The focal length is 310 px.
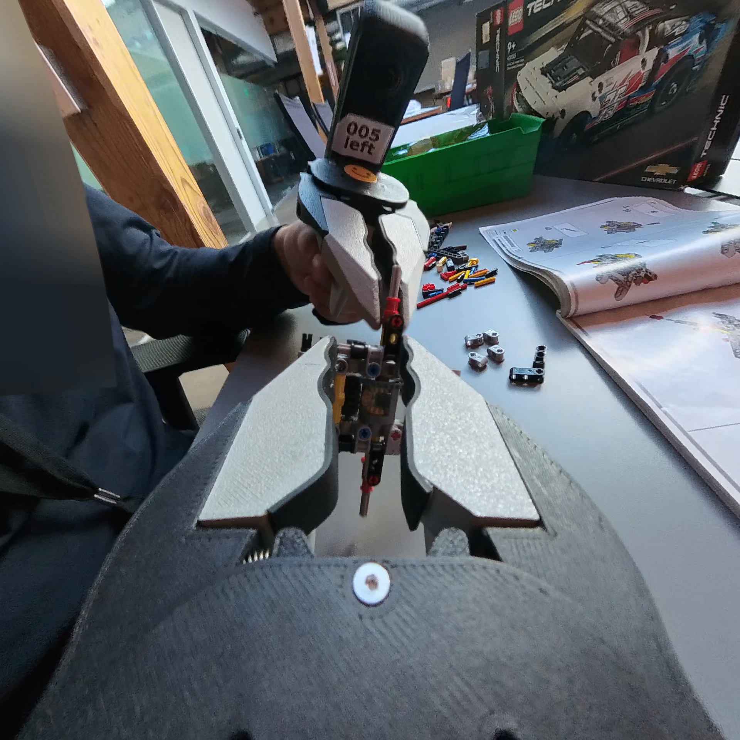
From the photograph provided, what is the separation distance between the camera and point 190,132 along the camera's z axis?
3.794 m

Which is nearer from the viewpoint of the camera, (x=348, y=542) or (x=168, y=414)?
(x=348, y=542)

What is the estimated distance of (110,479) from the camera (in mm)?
250

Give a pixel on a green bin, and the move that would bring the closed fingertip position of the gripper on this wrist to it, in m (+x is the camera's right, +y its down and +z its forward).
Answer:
(468,168), offset (0.162, -0.317, 0.356)

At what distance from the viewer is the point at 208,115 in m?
3.743

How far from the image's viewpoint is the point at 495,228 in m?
0.451

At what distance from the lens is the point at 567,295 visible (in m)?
0.256

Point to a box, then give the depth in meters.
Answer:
(600, 80), 0.447 meters

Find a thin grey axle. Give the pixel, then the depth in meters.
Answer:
(394, 280), 0.153 meters

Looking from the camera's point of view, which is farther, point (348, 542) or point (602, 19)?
point (602, 19)

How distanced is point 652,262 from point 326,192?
252 mm

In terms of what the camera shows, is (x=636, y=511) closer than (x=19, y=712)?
Yes

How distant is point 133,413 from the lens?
0.969 feet

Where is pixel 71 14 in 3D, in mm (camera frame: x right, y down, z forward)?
(-620, -739, 645)

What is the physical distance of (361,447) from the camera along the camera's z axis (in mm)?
155

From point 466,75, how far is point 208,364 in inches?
140.48

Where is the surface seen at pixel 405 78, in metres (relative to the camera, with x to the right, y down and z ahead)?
(0.021, -0.177, 0.189)

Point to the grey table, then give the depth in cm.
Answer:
(560, 420), 19.8 cm

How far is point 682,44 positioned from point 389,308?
52.7 cm

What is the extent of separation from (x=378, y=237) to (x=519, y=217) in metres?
0.379

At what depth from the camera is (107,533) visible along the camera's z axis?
23.4 centimetres
